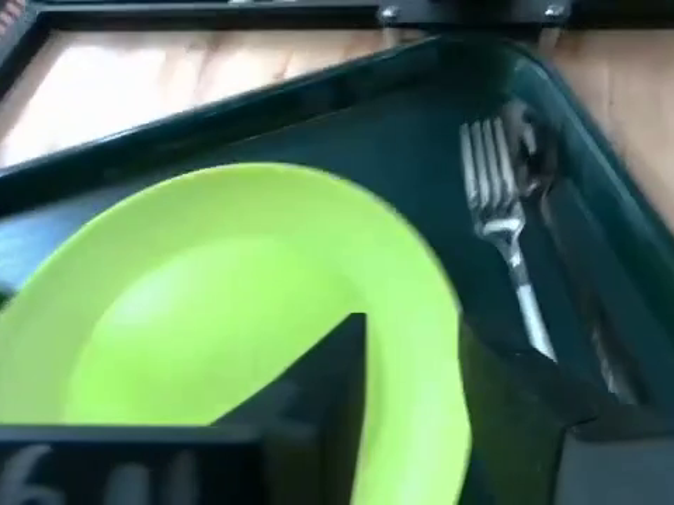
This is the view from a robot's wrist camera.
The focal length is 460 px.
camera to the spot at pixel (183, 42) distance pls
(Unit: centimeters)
approximately 37 centimeters
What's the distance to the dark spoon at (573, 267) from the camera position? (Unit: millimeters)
approximately 214 millimeters
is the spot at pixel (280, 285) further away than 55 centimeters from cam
no
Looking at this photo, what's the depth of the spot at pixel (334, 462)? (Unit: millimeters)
approximately 64 millimeters
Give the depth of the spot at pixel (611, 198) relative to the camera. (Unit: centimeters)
approximately 21 centimeters
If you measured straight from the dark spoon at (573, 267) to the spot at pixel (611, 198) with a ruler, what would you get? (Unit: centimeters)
approximately 4 centimeters
